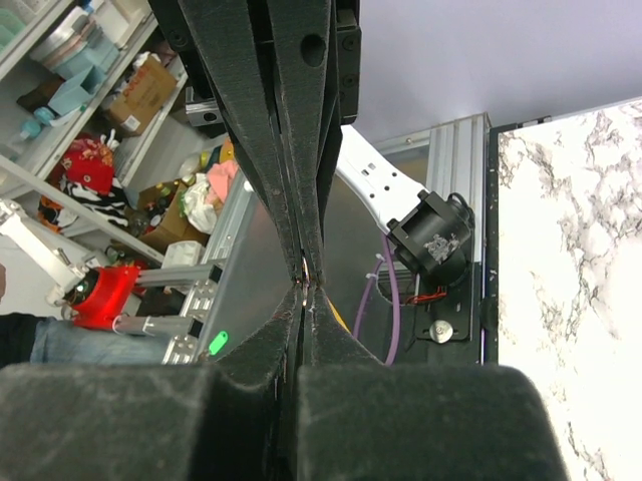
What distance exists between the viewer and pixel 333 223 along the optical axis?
70.7cm

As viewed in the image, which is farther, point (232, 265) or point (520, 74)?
point (232, 265)

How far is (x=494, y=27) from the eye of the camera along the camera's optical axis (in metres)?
0.529

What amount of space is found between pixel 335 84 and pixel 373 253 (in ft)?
1.629

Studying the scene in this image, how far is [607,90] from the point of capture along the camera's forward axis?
565 millimetres

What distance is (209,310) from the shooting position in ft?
2.512

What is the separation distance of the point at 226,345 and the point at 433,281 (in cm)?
38.7

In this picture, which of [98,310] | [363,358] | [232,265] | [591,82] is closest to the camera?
[363,358]

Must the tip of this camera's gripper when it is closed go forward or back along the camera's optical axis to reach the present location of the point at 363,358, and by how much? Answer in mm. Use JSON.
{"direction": "back", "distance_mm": 67}

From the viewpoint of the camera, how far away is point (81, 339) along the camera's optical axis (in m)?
0.887

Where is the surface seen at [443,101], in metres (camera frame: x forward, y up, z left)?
(0.656, 0.236, -0.201)

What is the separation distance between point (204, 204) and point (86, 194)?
0.511 meters

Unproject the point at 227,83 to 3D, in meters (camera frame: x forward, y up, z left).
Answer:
(0.122, 0.049, 0.030)

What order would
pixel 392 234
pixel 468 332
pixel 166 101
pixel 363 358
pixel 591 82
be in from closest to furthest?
pixel 363 358
pixel 392 234
pixel 468 332
pixel 591 82
pixel 166 101

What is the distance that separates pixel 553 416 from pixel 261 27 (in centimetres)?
44.7

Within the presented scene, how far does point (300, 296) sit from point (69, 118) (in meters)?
2.124

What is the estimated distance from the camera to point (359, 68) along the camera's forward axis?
16.5cm

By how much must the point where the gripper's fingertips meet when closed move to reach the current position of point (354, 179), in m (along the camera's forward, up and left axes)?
(0.299, 0.091, -0.041)

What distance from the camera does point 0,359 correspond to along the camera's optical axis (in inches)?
33.31

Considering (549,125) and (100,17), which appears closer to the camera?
(549,125)

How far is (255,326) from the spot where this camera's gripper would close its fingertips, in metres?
0.561

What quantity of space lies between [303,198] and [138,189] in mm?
2434

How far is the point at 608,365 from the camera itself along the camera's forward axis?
1.295 feet

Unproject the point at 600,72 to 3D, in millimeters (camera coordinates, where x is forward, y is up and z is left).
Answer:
(547, 239, -389)

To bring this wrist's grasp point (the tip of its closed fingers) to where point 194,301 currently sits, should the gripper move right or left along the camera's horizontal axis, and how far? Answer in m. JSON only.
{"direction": "left", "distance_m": 0.257}

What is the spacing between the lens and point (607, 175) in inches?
19.48
